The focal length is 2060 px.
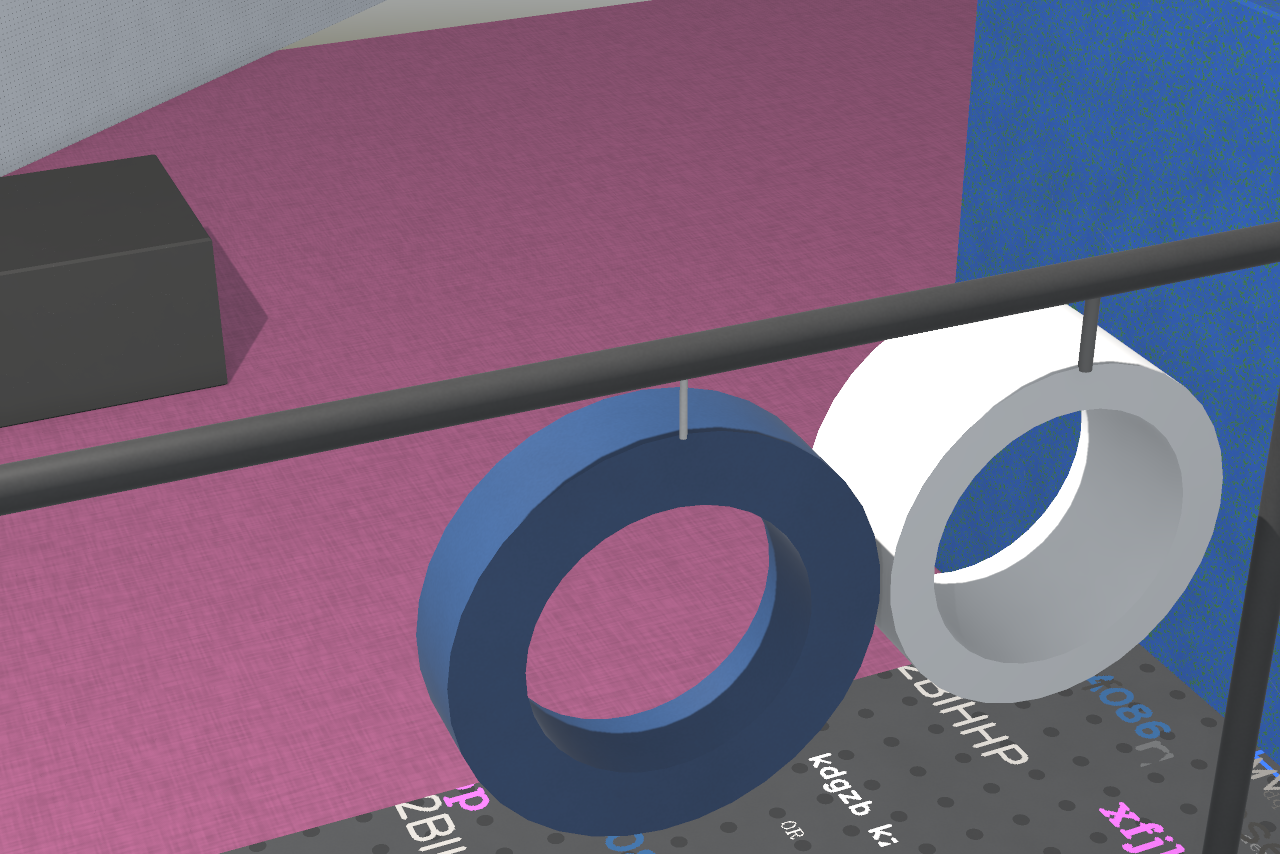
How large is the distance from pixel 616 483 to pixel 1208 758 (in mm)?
451

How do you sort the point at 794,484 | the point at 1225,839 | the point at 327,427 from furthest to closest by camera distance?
the point at 1225,839 > the point at 794,484 > the point at 327,427

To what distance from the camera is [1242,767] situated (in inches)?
23.70

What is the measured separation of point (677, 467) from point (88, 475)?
13.6 cm

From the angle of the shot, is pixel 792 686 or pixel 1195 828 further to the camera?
pixel 1195 828

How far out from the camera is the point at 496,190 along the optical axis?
3879mm

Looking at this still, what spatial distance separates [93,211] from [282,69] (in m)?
1.416

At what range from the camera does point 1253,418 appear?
80.47 inches

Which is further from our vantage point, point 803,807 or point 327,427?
point 803,807

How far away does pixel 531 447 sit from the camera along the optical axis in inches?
19.02

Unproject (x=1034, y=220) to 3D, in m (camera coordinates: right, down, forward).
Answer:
(0.448, -0.234, 2.335)

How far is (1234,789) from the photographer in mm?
606

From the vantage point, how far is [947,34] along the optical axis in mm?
4702

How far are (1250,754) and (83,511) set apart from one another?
2.442m

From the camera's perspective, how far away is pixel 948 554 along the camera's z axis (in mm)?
2675

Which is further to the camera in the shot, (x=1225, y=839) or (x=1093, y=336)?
(x=1225, y=839)

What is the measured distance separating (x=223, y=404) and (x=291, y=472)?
0.247 m

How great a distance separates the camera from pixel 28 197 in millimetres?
3202

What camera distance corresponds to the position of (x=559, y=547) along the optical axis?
47.4cm

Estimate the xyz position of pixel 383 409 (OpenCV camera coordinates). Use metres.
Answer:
(-0.054, -0.004, 0.435)

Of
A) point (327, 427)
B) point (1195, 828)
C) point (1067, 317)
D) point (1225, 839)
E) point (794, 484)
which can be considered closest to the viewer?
point (327, 427)

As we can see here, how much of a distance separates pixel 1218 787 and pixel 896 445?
0.170 m

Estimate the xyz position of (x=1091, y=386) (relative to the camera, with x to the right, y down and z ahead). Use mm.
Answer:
(114, -10, 518)
